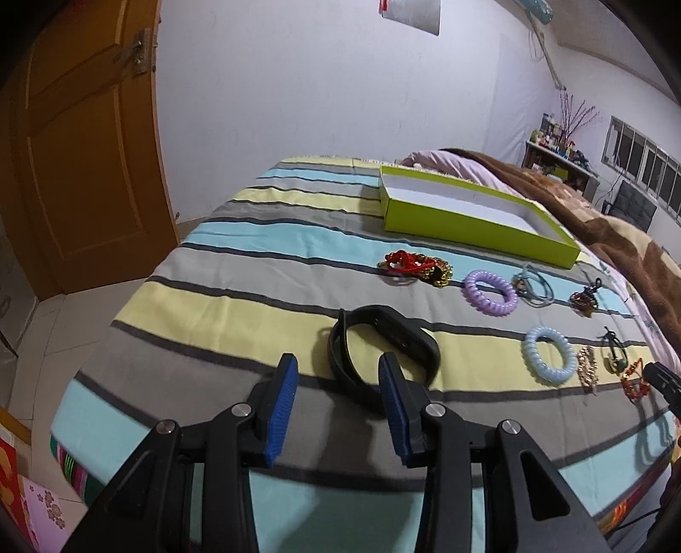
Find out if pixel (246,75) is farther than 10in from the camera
Yes.
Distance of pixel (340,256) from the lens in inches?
8.5
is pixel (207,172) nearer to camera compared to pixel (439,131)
Yes.
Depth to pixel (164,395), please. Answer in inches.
4.4
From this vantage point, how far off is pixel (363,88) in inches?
40.6
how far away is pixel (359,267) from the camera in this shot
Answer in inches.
8.2
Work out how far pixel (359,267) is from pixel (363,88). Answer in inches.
51.7
